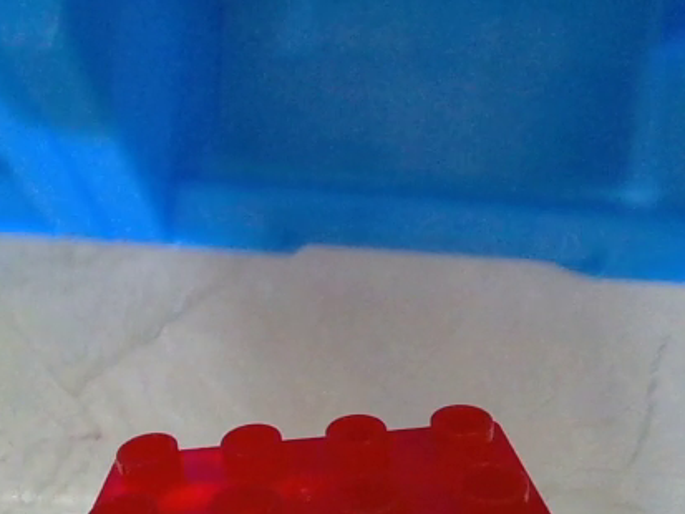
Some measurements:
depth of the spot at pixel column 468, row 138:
20.3 centimetres
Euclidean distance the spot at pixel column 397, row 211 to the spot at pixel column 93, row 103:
7.1 centimetres
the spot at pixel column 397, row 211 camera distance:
15.1 centimetres
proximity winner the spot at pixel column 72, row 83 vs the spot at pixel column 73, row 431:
The spot at pixel column 72, row 83
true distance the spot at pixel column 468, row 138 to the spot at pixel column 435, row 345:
6.6 centimetres
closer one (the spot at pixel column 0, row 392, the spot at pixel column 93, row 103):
The spot at pixel column 93, row 103
